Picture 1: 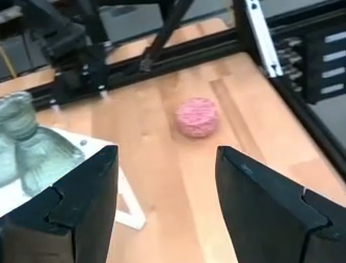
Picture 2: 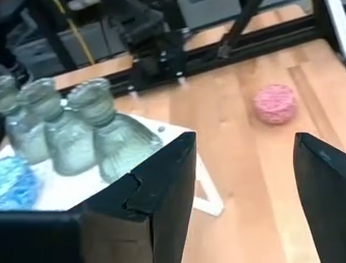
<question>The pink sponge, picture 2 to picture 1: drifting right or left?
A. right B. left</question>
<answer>B</answer>
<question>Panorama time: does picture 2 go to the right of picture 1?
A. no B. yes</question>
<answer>A</answer>
